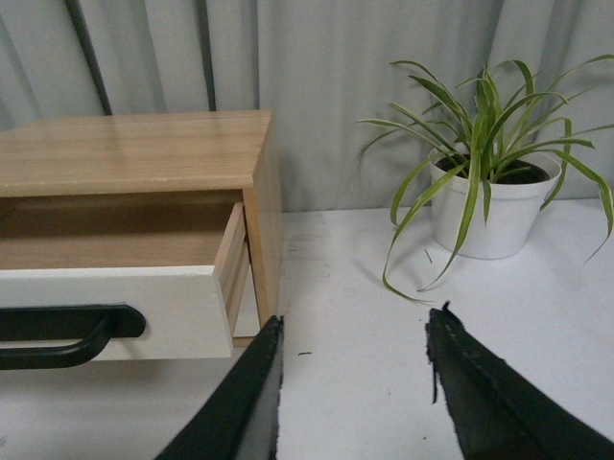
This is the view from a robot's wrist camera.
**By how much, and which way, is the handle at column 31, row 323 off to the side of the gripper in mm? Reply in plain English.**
For the fingers to line up with the handle at column 31, row 323, the hand should shift 188mm to the left.

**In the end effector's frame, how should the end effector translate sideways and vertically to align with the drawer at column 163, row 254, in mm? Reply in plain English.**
The alignment correction needed for the drawer at column 163, row 254 in the gripper's frame is 149mm to the left and 134mm down.

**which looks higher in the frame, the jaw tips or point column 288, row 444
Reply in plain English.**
In the frame, the jaw tips appear higher than point column 288, row 444.

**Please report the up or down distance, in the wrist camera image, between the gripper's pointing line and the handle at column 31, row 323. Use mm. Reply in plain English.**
On the wrist cam picture, the handle at column 31, row 323 is away from where the fingers aim, vertically, by 103mm down.

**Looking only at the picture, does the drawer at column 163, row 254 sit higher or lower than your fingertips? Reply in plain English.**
In the picture, the drawer at column 163, row 254 appears higher than the fingertips.

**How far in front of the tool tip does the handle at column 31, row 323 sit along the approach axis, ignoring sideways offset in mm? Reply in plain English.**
Measured along the approach axis, the fingertips are short of the handle at column 31, row 323 by 107mm.

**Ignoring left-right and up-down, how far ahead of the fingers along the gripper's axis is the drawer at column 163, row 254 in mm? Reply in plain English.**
In the pointing direction, the distance still to close between the jaws and the drawer at column 163, row 254 is 237mm.

